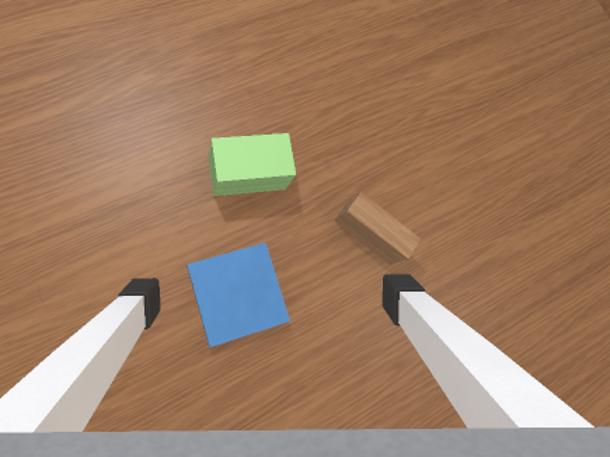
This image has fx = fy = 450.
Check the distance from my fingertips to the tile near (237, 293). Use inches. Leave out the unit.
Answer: 9.6
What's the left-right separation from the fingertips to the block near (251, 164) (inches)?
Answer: left: 0.6
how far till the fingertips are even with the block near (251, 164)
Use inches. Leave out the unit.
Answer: 9.7
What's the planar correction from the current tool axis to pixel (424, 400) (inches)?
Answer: right: 5.6, down: 7.3
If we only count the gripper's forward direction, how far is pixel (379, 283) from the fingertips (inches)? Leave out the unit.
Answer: 10.5
